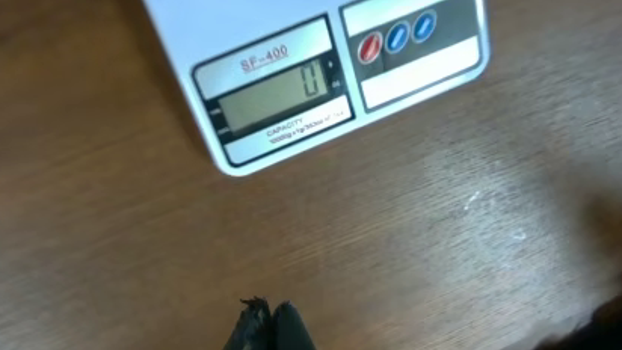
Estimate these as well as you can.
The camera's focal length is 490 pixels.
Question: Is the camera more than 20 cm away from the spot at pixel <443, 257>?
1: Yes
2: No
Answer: 1: Yes

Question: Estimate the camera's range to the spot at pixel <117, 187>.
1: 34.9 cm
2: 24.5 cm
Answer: 2: 24.5 cm

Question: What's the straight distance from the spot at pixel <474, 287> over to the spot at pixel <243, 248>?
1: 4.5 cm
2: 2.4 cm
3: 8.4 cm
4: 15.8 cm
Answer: 4: 15.8 cm

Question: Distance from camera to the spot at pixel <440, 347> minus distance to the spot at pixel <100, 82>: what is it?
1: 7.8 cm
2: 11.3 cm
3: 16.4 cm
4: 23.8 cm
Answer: 2: 11.3 cm

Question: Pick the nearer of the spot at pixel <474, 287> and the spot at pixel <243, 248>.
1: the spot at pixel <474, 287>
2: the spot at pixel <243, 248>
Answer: 2: the spot at pixel <243, 248>

